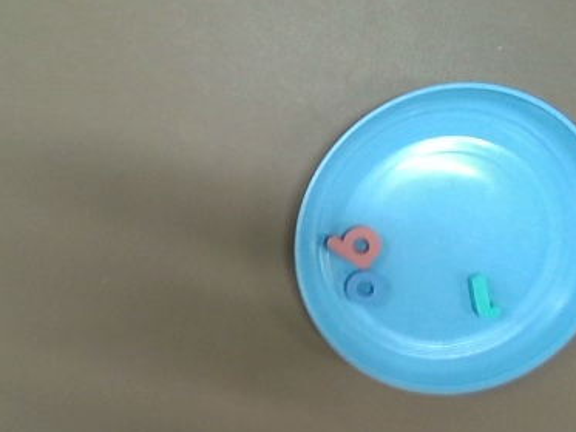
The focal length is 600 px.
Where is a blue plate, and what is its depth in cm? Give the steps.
Location: (471, 196)
Endpoints: (455, 84), (455, 392)
Size in pixels = 392 - 84 = 308 px
Real size: about 19.8 cm
Depth = focal length * real size / size in pixels = 600 * 19.8 / 308 = 38.6 cm
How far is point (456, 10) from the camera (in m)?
0.358
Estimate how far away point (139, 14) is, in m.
0.369
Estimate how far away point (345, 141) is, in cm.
36.4
